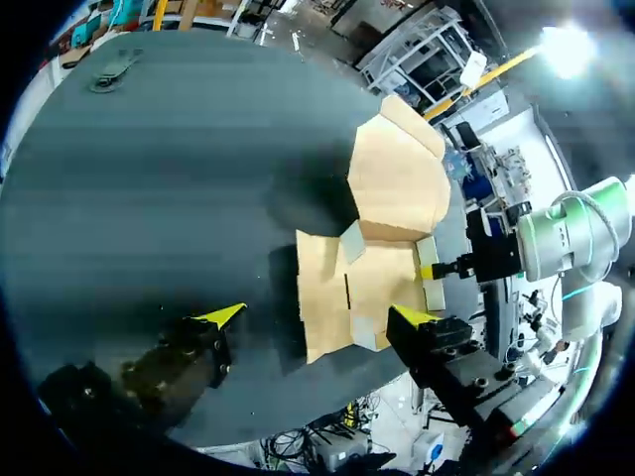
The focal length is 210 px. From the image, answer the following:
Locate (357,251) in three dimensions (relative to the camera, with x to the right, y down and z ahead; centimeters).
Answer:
(4.3, 2.1, 23.4)

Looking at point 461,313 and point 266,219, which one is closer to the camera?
point 266,219

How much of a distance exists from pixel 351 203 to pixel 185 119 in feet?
0.845

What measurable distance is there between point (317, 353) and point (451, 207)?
0.612 m

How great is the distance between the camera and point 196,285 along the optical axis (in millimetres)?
160

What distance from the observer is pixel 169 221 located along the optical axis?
15.9 cm

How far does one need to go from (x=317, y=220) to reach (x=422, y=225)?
0.604ft

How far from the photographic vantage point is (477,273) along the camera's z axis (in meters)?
0.237

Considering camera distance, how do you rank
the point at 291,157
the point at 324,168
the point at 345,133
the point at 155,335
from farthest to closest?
the point at 345,133 → the point at 324,168 → the point at 291,157 → the point at 155,335

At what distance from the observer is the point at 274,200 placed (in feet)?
0.756

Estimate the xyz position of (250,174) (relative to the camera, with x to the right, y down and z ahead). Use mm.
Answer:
(-78, -67, 223)

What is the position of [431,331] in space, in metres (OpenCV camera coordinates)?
(0.046, 0.041, 0.071)

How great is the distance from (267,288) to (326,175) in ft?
0.577

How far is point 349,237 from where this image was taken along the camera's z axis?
249 mm

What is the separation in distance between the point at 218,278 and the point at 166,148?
0.155 meters

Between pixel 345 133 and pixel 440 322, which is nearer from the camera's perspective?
pixel 440 322

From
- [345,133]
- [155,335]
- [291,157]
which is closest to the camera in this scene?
[155,335]

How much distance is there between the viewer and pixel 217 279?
0.172m

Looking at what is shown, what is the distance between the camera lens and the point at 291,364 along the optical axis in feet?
0.603

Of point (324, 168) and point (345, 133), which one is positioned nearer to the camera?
point (324, 168)

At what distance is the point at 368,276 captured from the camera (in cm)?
27.5

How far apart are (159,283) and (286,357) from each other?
141 millimetres

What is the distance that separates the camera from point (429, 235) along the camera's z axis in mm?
344
